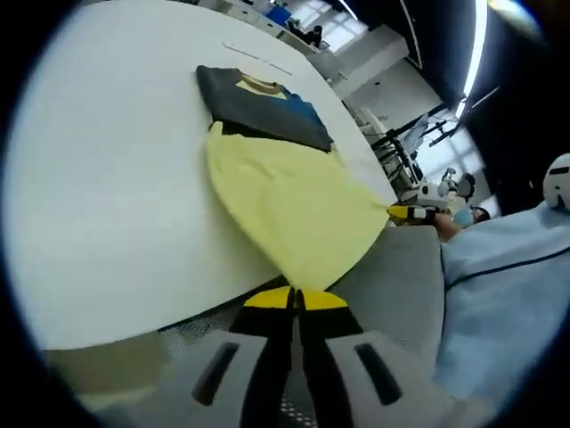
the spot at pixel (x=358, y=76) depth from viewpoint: 3230 millimetres.
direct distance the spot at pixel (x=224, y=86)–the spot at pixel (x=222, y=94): 31 millimetres.
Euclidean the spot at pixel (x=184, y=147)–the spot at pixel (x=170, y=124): 44 millimetres.
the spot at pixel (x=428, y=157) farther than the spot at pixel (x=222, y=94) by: 3250 millimetres.
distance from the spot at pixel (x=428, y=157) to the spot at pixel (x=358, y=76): 2491 millimetres.
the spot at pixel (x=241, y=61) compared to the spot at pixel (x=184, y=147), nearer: The spot at pixel (x=184, y=147).
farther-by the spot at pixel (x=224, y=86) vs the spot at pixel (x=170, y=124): 76 millimetres.
